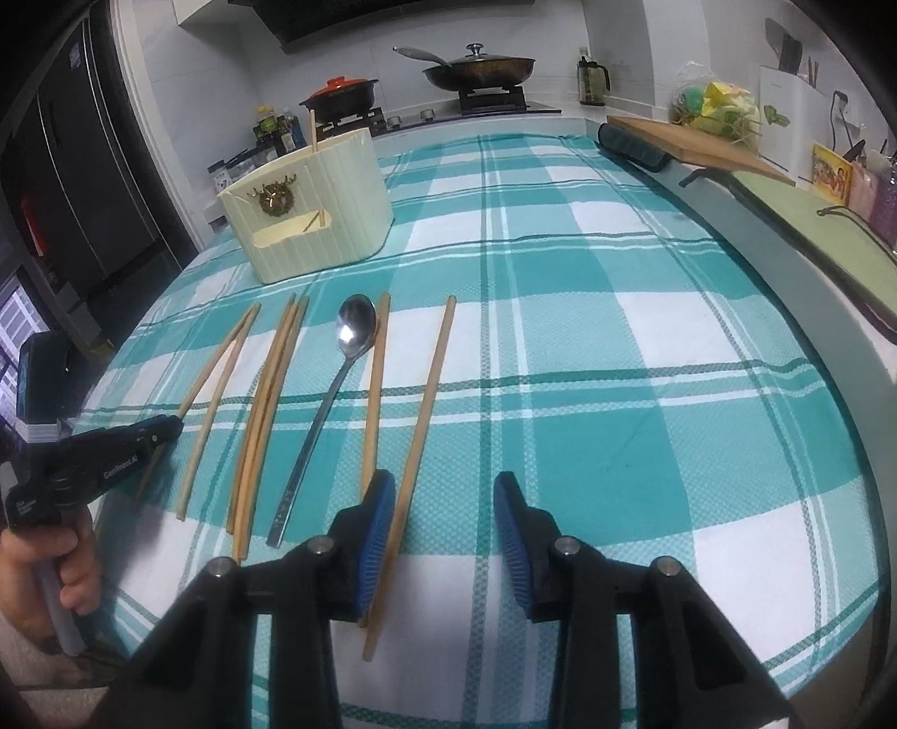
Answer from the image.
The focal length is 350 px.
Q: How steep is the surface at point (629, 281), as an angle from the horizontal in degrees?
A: 0°
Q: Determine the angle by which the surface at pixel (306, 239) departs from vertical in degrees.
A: 2°
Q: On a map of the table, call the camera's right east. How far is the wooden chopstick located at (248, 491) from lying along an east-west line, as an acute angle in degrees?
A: 70°
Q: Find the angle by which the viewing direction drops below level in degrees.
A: 46°
